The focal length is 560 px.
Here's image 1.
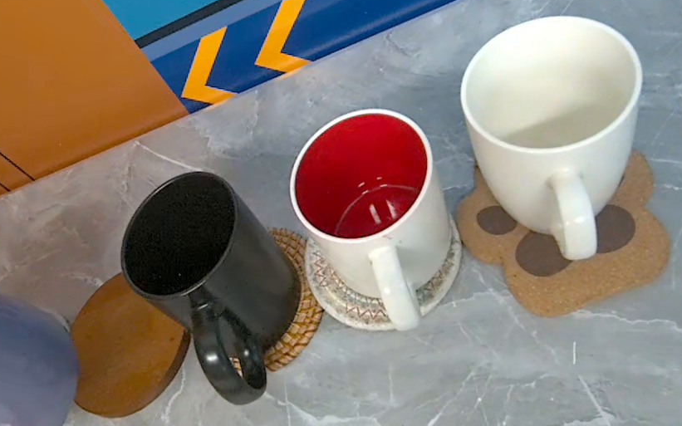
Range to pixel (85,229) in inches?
I'd estimate 20.0 inches.
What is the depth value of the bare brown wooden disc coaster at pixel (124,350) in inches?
About 16.3 inches.
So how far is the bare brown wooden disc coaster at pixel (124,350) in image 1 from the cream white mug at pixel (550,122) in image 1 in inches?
Around 13.0 inches, point to point.
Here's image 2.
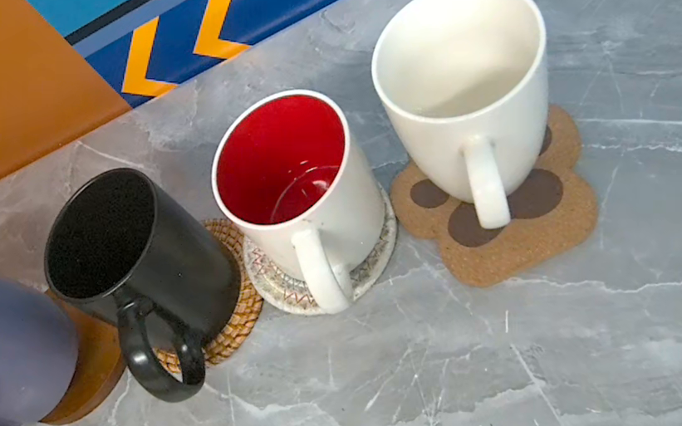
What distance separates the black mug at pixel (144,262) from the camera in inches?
That's 11.6 inches.
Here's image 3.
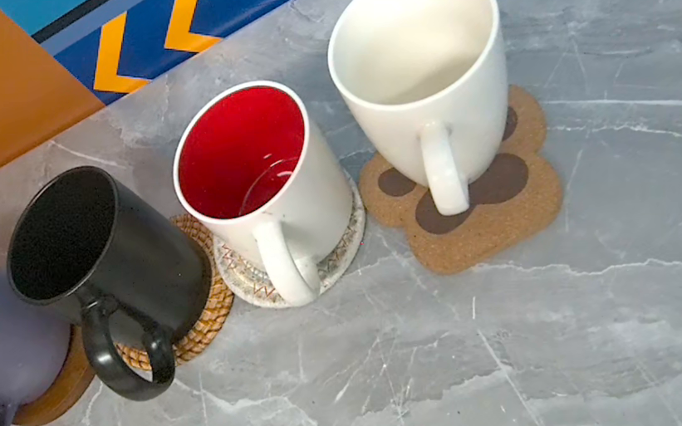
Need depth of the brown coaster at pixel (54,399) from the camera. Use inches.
Around 15.0 inches.
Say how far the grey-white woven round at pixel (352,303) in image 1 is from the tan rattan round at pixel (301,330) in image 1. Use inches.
Straight line: 1.6 inches.
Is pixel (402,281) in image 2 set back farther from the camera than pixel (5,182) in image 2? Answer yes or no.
no
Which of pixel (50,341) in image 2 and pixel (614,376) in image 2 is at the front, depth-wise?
Pixel (614,376) in image 2 is closer to the camera.
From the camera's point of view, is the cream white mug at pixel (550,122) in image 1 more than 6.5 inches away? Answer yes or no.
yes
